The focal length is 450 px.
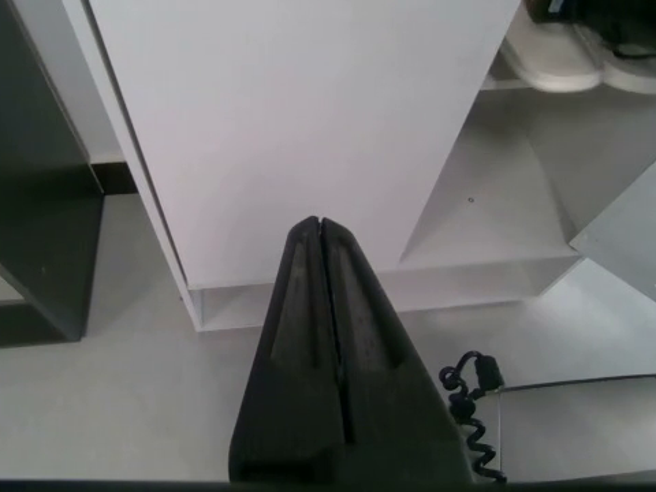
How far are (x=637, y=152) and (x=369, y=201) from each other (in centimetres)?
23.8

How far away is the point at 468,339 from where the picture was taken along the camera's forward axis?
1.873 feet

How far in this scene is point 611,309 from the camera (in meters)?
0.613

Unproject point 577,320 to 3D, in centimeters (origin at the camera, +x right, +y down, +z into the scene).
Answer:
(31.5, 9.6, 59.9)

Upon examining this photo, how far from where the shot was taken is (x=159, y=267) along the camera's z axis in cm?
57.2

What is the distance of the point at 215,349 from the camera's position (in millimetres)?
524

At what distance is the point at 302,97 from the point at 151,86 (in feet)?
0.281

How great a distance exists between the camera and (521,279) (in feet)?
1.934

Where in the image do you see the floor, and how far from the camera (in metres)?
[53,397], 0.470 metres

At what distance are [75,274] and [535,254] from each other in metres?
0.509

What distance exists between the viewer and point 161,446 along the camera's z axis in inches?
18.12

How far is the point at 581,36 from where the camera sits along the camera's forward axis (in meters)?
0.351

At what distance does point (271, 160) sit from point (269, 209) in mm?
54

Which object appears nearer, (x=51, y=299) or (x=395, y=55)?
(x=395, y=55)

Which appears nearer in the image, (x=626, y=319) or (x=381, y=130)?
(x=381, y=130)

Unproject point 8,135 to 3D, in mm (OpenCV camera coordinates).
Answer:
(-288, -100, 376)

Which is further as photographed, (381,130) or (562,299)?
(562,299)

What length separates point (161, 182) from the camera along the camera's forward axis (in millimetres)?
297
